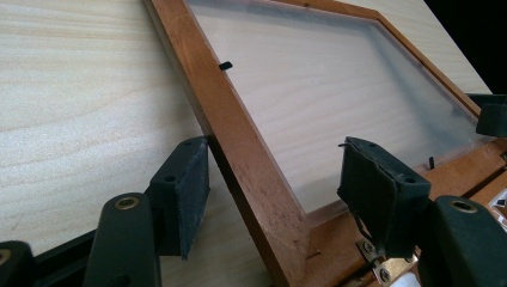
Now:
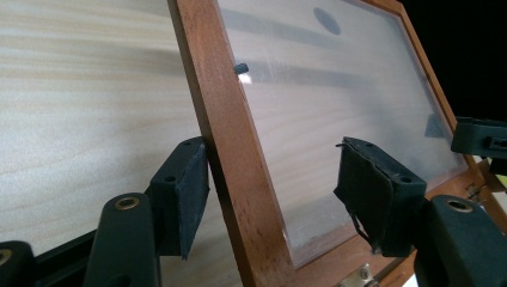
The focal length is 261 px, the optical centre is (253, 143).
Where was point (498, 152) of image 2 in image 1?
out of view
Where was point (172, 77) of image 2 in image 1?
hidden
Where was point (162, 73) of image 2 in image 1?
hidden
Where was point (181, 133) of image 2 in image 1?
hidden
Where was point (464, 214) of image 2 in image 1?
on the gripper
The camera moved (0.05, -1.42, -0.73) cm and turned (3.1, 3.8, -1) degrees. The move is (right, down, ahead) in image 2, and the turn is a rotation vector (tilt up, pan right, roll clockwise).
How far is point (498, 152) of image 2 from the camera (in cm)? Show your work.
Match in image 1: out of view, so can't triangulate
Depth by eye ≈ 19.1 cm
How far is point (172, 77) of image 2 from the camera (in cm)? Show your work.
Match in image 1: hidden, so can't triangulate
Depth by eye ≈ 16.8 cm
